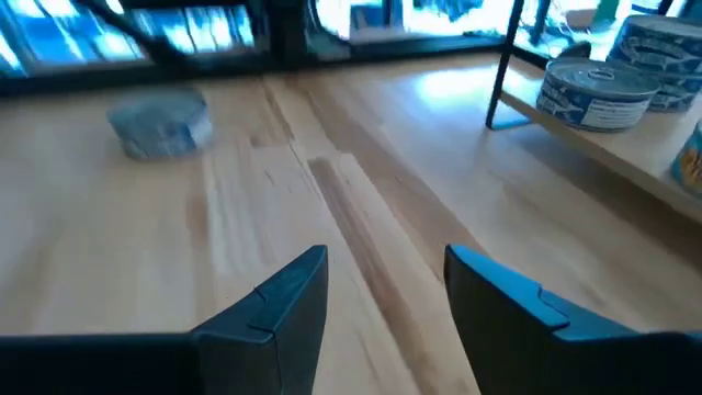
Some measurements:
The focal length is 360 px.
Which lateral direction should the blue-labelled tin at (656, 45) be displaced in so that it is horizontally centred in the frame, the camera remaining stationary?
Left.
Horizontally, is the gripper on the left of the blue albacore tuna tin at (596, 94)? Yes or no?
Yes.
